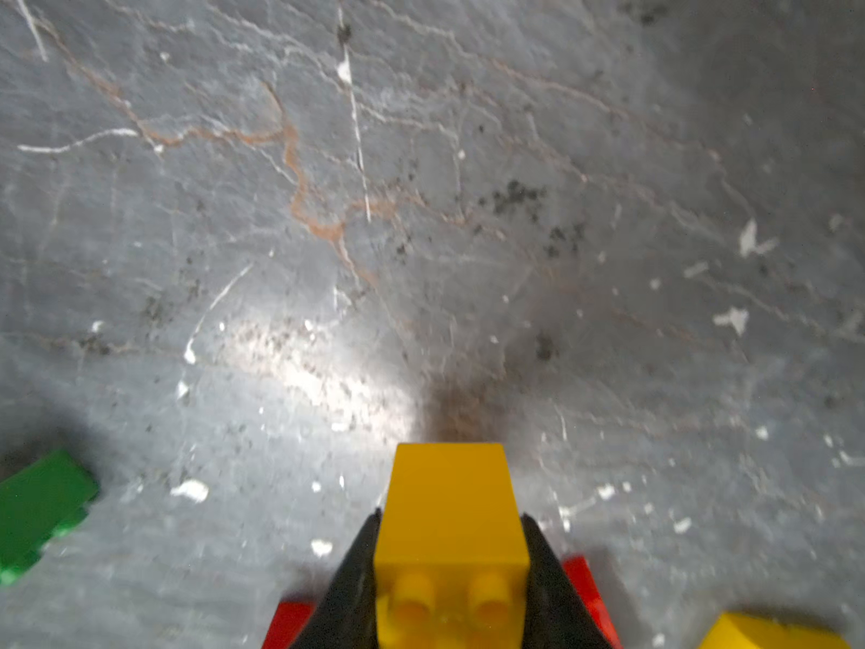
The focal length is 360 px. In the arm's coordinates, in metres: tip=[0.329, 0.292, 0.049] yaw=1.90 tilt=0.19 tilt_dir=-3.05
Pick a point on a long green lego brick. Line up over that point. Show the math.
Long green lego brick: at (31, 510)
Spot straight below the gripper: (456, 533)
Error right in the picture ≈ -0.131 m
Error up in the picture ≈ -0.008 m, ignoring height (the point only appears above the landing spot because of the viewpoint)
Picture right, in the arm's axes = (cos(yaw), sin(yaw)) = (cos(1.90), sin(1.90)) = (-0.323, 0.946)
Picture up, in the arm's axes = (-sin(yaw), cos(yaw)) = (-0.946, -0.323)
Move = error right × picture right + error up × picture up = -0.131 × (-0.323, 0.946) + (-0.008) × (-0.946, -0.323) = (0.050, -0.121) m
Target = tip + move = (0.329, 0.292) + (0.050, -0.121) = (0.379, 0.171) m
Length of the move = √(0.050² + (-0.121)²) = 0.131 m
Already lined up (within 0.02 m)? 0.131 ≥ 0.02, so no
